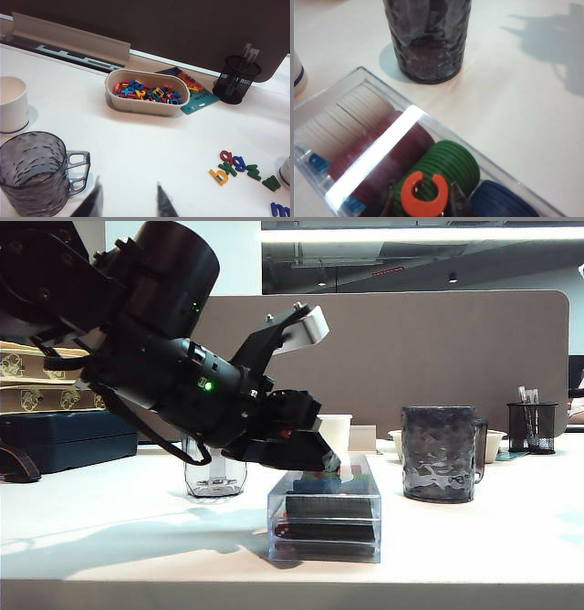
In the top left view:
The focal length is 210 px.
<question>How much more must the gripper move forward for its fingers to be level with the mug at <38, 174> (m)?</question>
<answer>0.147</answer>
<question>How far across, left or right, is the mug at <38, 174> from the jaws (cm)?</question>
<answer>15.8 to the left</answer>
